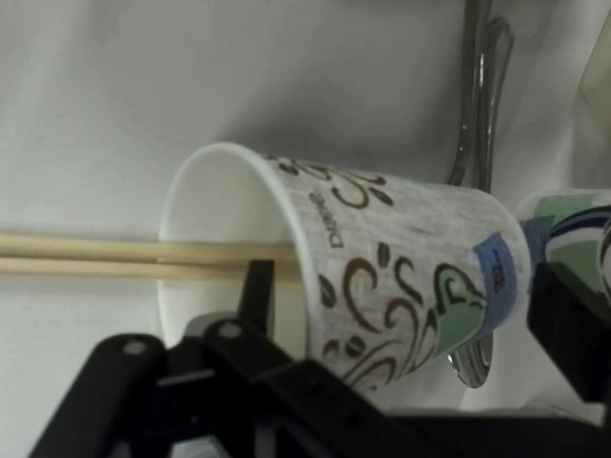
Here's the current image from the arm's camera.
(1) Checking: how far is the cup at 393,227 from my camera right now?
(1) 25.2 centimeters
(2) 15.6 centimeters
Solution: 2
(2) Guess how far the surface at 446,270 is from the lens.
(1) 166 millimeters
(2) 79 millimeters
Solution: 1
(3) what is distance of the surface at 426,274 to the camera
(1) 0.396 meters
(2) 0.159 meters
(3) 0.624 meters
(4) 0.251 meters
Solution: 2
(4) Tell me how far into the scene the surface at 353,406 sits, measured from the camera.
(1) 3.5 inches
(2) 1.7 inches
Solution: 1
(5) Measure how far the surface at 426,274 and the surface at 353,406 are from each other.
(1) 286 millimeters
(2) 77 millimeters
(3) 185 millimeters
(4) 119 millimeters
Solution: 2
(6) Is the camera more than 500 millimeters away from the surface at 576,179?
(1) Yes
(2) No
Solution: 2
